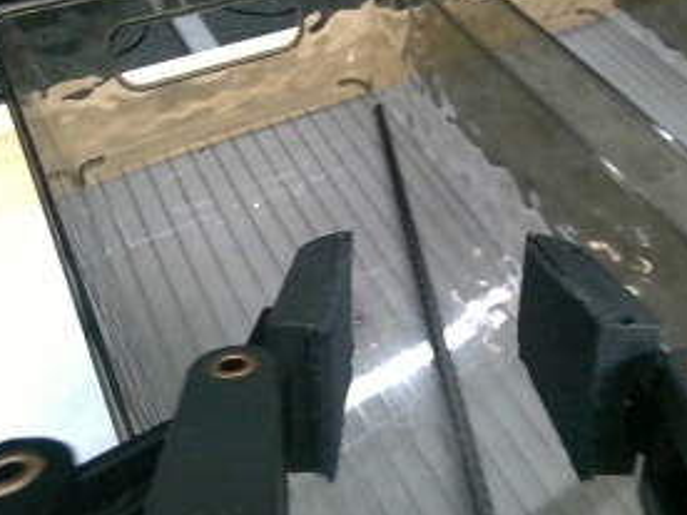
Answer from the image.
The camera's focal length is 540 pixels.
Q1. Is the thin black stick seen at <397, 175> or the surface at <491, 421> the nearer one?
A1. the surface at <491, 421>

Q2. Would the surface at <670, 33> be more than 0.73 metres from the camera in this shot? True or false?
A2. false

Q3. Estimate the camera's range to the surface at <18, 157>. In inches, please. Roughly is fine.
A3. 11 inches

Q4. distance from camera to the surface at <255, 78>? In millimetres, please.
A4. 260 millimetres

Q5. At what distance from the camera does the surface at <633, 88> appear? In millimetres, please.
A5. 301 millimetres

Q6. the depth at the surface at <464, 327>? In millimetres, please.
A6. 213 millimetres

